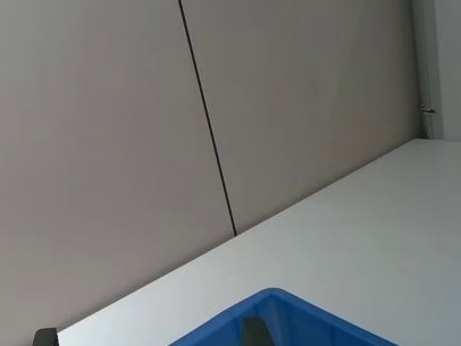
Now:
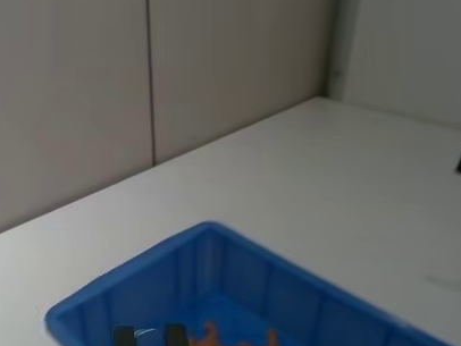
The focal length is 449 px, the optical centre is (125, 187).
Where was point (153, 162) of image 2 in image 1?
[234, 232]
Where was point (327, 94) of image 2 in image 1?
[426, 135]
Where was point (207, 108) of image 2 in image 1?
[282, 171]
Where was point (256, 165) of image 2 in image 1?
[341, 222]
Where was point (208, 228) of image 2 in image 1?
[269, 295]
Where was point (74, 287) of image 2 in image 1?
out of view
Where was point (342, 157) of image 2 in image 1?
[442, 201]
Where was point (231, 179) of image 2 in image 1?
[313, 241]
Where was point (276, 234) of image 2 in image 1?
[362, 294]
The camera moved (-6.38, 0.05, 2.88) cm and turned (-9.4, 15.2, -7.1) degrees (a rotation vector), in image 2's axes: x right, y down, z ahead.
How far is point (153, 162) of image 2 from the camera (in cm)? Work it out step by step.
Match in image 1: (234, 232)
Lens distortion: small
With the camera's turn undone = (234, 232) rotated by (9.4, -15.2, 7.1) degrees = (111, 163)
Shift in x = 111 − 153 = -42 px
Pixels from centre = 111 − 125 = -14 px
Depth = (focal length × move right − pixels from centre × move ahead) ÷ shift = (449 × (-6.38) − (-14) × 2.88) ÷ (-42) = (-2864.62 − (-40.32)) ÷ (-42) = -2824.3 ÷ (-42) = 67.2 cm
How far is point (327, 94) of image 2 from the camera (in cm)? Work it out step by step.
Match in image 1: (426, 135)
Lens distortion: small
With the camera's turn undone = (426, 135) rotated by (9.4, -15.2, 7.1) degrees = (289, 97)
Shift in x = 289 − 327 = -38 px
Pixels from centre = 289 − 125 = 164 px
Depth = (focal length × move right − pixels from centre × move ahead) ÷ shift = (449 × (-6.38) − 164 × 2.88) ÷ (-38) = (-2864.62 − 472.32) ÷ (-38) = -3336.94 ÷ (-38) = 87.8 cm
